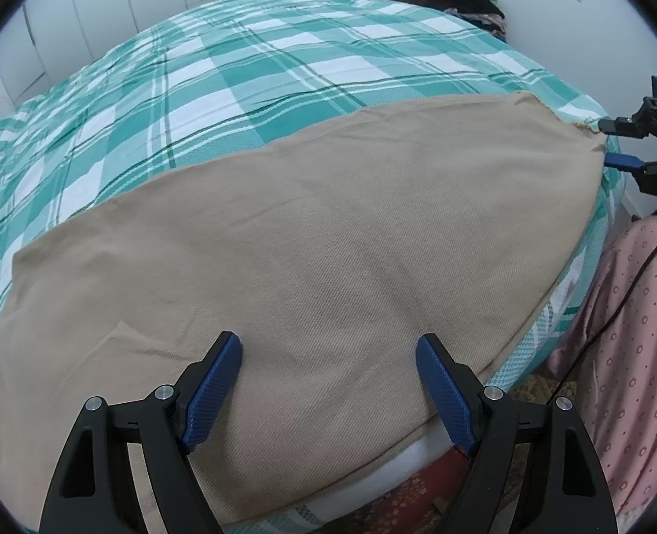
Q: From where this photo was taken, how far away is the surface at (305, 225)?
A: It's 139 mm away.
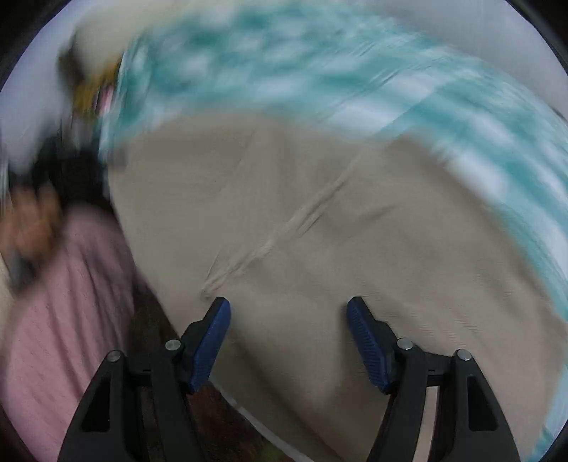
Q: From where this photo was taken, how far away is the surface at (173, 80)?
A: It's 403 mm away.
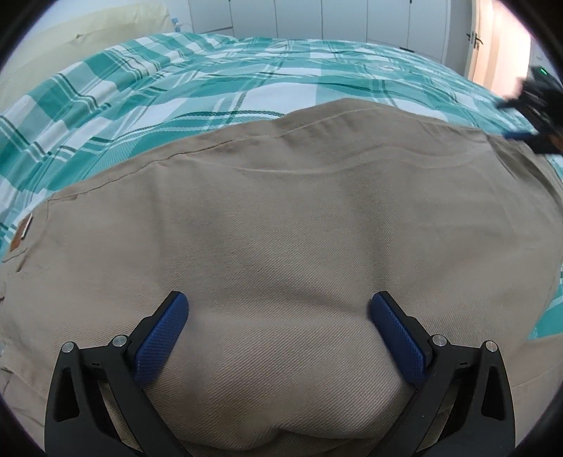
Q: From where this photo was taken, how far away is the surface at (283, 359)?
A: It's 75 mm away.
